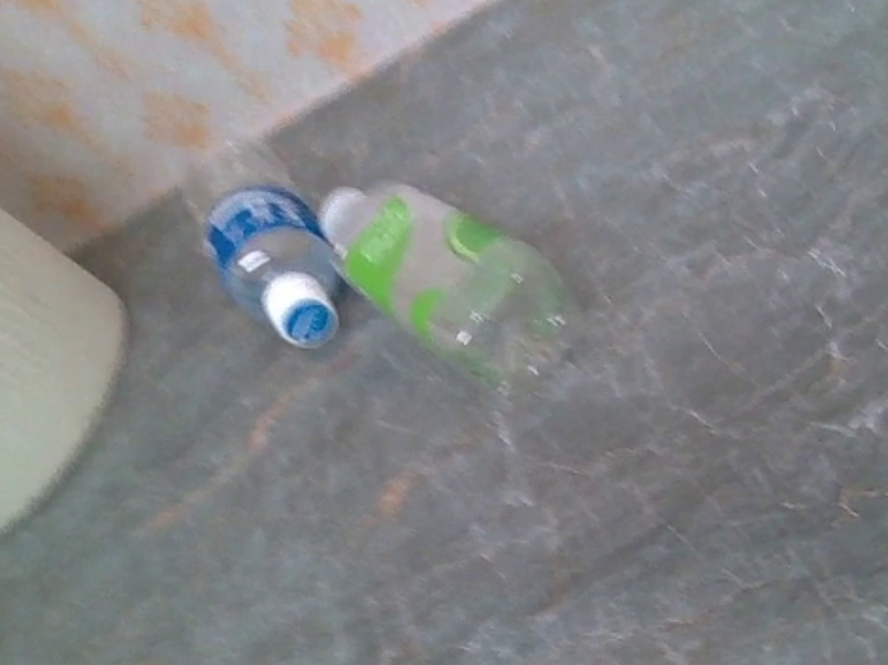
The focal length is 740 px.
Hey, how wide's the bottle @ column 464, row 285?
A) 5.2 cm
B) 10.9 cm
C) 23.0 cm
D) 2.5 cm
A)

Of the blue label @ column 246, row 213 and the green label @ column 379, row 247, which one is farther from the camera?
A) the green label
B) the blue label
B)

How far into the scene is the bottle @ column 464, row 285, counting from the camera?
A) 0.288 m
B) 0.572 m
A)

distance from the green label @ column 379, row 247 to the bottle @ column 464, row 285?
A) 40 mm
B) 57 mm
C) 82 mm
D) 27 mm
B)

